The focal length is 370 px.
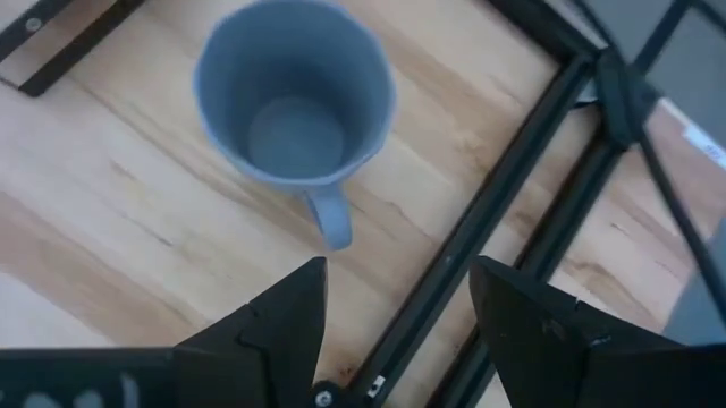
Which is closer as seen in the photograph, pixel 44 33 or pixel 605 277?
pixel 44 33

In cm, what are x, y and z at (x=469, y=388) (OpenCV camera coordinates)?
(7.3, 12.6, 25.2)

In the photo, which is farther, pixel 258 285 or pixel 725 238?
pixel 725 238

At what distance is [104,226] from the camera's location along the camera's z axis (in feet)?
0.76

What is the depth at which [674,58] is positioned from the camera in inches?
12.78

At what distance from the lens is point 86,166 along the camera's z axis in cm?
23.2

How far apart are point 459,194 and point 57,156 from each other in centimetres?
27.2

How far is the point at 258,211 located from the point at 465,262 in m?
0.15

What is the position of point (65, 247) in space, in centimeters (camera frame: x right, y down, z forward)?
(-18.5, 2.6, 22.5)

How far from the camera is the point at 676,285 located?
308 mm

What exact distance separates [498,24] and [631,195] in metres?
0.18

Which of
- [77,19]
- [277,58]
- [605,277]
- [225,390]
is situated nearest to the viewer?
[225,390]

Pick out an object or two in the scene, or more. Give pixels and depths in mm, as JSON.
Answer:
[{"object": "blue-grey mug", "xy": [294, 96], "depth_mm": 252}, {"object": "black rail", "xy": [484, 210], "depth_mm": 260}]

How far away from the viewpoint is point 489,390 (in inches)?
10.36

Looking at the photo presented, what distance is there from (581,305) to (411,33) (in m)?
0.26

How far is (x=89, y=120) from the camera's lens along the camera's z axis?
23.5 centimetres

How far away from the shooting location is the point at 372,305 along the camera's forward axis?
25.8 centimetres

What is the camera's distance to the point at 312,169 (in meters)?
0.26
